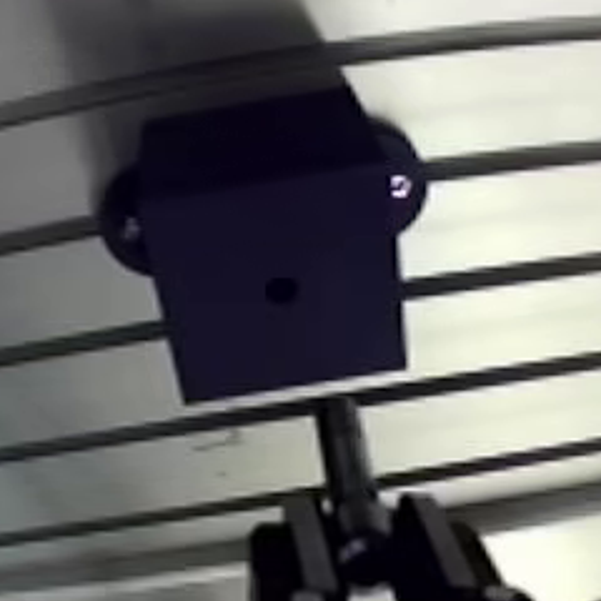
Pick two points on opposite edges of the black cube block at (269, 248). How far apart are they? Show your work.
Physical size ≈ 9.8 cm
Endpoints: (245, 103), (293, 387)
Size in pixels = √((293 - 245)² + (387 - 103)²) = 288 px
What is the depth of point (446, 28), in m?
0.306
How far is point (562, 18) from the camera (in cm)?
30.2
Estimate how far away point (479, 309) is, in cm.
37.6
